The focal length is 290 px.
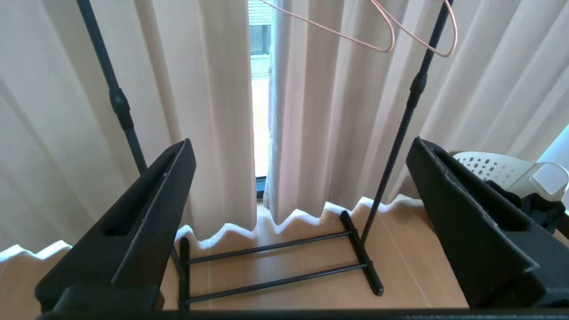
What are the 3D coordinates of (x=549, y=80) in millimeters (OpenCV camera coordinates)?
(1040, -308, 1132)

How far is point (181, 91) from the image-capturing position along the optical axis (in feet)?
2.764

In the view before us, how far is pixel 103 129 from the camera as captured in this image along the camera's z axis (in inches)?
36.22

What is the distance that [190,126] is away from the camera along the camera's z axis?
0.930 meters

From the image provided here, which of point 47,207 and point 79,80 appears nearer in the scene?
point 79,80

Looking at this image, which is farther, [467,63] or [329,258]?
[329,258]

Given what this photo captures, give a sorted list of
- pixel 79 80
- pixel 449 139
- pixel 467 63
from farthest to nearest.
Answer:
pixel 449 139 > pixel 467 63 > pixel 79 80

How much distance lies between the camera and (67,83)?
799mm

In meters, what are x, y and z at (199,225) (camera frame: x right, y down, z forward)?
(-0.348, 0.276, 1.227)

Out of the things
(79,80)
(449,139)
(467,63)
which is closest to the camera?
(79,80)

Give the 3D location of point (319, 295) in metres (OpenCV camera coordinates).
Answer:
(0.147, 0.537, 1.149)

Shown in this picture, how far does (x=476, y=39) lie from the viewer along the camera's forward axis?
94.6cm

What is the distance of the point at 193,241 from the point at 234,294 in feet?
1.038

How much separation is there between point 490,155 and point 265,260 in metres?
1.131

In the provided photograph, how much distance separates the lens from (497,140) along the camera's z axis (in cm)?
132.4

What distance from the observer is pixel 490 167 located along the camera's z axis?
1367 millimetres

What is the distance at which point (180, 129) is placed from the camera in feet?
2.969

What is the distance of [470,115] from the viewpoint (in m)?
1.177

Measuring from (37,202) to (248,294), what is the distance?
859 mm

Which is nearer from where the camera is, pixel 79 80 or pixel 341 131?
pixel 79 80

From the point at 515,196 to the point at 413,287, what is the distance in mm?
522

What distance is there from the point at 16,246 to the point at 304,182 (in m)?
1.245

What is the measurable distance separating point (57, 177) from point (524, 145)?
1.973 meters
